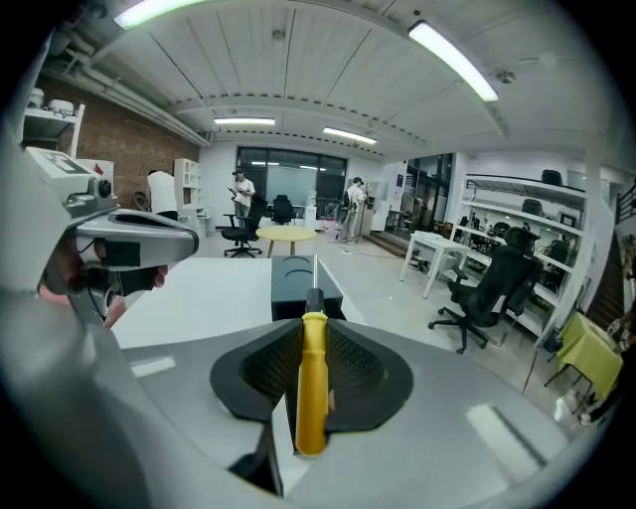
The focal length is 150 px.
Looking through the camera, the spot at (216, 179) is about 3.69 m away.
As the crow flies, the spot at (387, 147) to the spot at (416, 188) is 2.08 m.
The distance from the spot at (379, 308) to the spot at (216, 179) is 5.03 m.
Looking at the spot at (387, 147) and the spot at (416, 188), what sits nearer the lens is the spot at (387, 147).
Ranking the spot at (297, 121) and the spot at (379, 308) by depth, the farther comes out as the spot at (297, 121).
